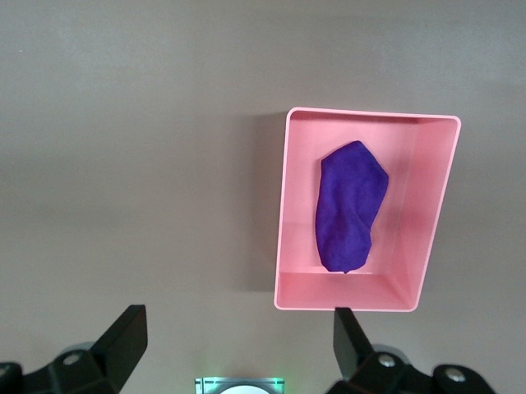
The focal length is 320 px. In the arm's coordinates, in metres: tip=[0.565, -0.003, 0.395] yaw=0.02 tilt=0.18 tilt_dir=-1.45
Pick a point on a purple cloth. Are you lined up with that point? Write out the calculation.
Purple cloth: at (353, 185)
Going straight down, the gripper lands at: (251, 166)
Error right in the picture ≈ 0.171 m
Error up in the picture ≈ -0.031 m
Picture right, in the arm's axes = (cos(yaw), sin(yaw)) = (cos(0.02), sin(0.02)) = (1.000, 0.020)
Picture up, in the arm's axes = (-sin(yaw), cos(yaw)) = (-0.020, 1.000)
Move = error right * picture right + error up * picture up = 0.171 * (1.000, 0.020) + (-0.031) * (-0.020, 1.000) = (0.172, -0.028) m
Goal = tip + move = (0.565, -0.003) + (0.172, -0.028) = (0.737, -0.031) m
Distance to move = sqrt(0.172^2 + (-0.028)^2) = 0.174 m
Lined up (within 0.02 m)? 0.174 >= 0.02, so no
